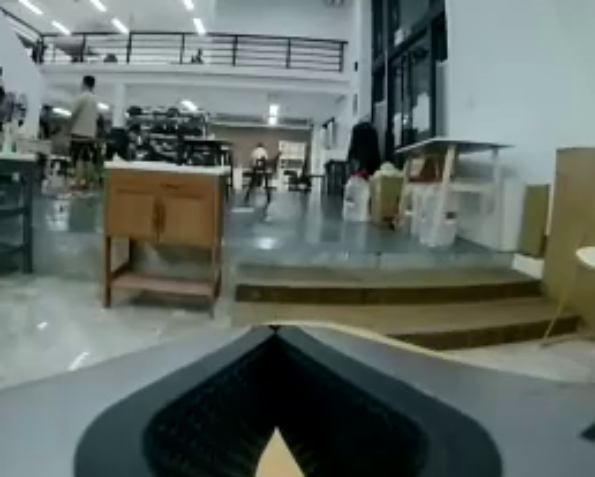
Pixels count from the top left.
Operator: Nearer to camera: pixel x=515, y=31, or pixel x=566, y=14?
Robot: pixel x=566, y=14
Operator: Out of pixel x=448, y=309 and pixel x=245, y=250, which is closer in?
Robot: pixel x=448, y=309
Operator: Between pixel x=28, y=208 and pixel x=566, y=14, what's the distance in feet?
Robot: 12.0 ft
